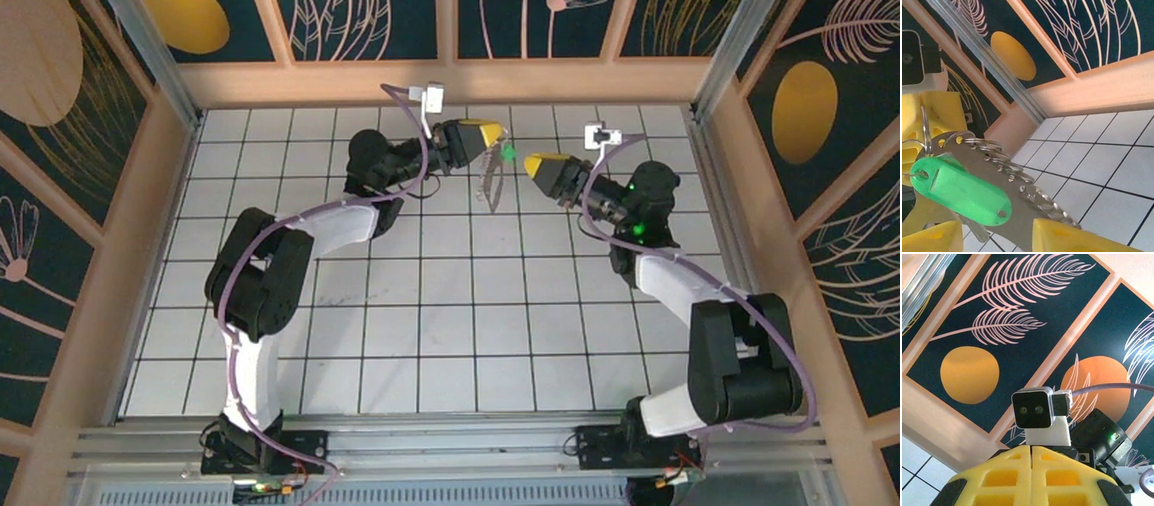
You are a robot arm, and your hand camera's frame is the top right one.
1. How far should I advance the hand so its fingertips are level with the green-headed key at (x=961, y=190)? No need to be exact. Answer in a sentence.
The fingertips would come level with the green-headed key at (x=961, y=190) after a forward move of 0.03 meters.
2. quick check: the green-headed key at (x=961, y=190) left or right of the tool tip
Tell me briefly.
The green-headed key at (x=961, y=190) lies to the gripper's left.
